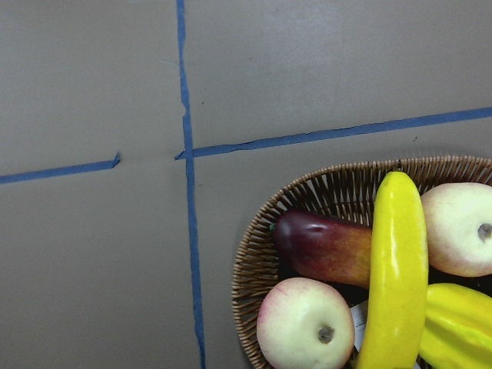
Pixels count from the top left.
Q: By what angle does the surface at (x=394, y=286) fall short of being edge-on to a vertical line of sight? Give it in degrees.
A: about 70°
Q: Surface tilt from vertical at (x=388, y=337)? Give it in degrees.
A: about 62°
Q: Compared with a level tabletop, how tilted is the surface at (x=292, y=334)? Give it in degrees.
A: about 8°
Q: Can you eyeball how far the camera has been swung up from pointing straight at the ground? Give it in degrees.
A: about 12°
